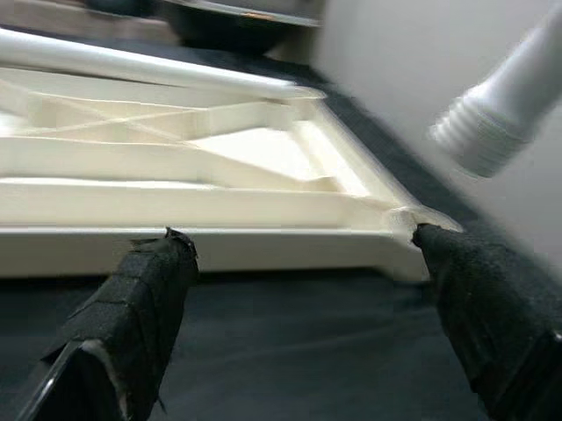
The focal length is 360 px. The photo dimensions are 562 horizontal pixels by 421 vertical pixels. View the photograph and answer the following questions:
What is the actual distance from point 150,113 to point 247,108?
11.8 centimetres

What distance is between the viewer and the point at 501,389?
67 millimetres

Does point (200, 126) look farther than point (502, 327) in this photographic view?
Yes

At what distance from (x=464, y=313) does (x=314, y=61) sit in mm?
905

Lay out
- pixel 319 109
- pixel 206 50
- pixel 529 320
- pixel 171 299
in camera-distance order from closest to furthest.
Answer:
pixel 529 320 → pixel 171 299 → pixel 319 109 → pixel 206 50

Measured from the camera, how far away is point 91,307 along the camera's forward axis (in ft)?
0.208

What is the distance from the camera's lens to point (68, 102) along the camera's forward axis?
34.2cm

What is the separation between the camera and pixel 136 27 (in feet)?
3.050

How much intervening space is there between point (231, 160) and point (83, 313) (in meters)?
0.243

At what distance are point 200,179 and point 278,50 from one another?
68.4 centimetres

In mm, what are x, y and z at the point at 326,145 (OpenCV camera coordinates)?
(52, -79, 422)

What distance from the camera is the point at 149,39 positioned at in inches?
36.93

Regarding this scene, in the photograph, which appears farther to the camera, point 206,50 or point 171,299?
point 206,50

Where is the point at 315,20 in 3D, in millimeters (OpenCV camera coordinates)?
(81, -461, 847)

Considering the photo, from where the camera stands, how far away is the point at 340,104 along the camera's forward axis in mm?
732

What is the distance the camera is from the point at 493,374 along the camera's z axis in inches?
2.71

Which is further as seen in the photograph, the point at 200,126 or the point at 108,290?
the point at 200,126

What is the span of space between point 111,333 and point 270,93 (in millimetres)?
408

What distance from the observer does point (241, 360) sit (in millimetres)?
207

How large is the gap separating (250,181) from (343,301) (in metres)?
0.124

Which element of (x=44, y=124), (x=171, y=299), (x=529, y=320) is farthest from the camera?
(x=44, y=124)

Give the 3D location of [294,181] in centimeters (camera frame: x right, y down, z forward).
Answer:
(1.1, -2.6, 30.8)

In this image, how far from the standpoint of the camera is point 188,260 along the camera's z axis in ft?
0.315
